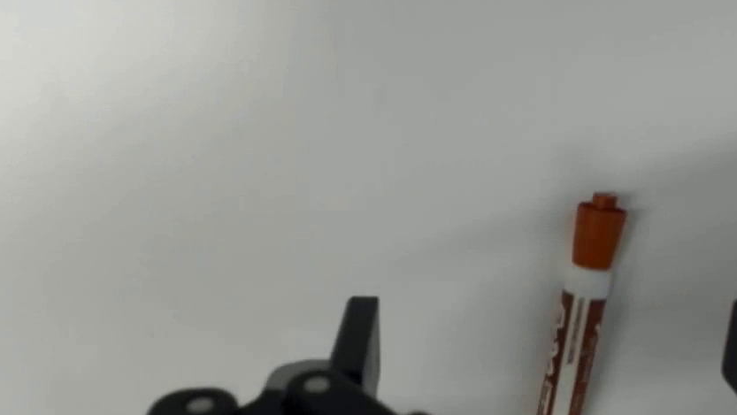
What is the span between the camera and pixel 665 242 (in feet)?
0.820

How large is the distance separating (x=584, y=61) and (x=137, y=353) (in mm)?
220

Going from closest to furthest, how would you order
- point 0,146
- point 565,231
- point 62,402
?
point 565,231 < point 0,146 < point 62,402

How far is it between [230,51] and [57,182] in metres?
0.090

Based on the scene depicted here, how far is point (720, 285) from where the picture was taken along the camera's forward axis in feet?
0.823

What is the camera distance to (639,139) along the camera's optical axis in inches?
9.58

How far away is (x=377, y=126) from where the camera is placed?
25.5 cm

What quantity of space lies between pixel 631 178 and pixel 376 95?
0.104 metres

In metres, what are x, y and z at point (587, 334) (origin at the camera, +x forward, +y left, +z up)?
(0.255, -0.090, -0.052)

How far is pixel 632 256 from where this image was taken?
253 mm

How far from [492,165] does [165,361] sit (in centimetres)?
16.3

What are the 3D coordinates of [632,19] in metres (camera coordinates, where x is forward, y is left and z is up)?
(0.235, -0.097, 0.069)

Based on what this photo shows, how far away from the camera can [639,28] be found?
9.27 inches

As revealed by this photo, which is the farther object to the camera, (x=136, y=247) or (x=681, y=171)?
(x=136, y=247)

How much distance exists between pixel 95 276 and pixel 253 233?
0.071 m

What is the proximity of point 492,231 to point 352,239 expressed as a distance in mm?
57

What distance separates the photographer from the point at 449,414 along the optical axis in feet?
0.909

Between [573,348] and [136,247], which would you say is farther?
[136,247]

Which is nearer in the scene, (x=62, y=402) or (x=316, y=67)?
(x=316, y=67)

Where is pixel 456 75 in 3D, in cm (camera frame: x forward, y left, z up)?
(24.7, -3.4, 5.0)

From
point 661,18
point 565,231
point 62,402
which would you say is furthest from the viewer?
point 62,402

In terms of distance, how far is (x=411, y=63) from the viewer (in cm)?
24.8

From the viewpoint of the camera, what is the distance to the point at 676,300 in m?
0.254
